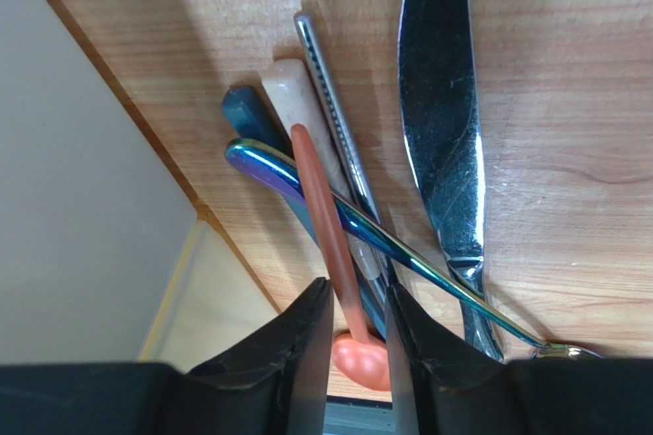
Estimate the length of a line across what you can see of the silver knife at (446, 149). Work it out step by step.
True size ≈ 1.6 cm
Edge pixels: (407, 153), (481, 146)
Size in pixels = sqrt((481 - 407)^2 + (153 - 146)^2) = 74 px
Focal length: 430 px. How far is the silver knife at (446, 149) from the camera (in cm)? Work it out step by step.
Depth = focal length * true size / size in pixels = 430 * 1.6 / 74 = 9.3 cm
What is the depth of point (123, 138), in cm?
9.9
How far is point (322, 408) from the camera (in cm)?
12.2
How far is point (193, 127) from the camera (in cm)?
10.5
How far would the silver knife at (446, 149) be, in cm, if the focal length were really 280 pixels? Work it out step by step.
Depth = focal length * true size / size in pixels = 280 * 1.6 / 74 = 6.1 cm
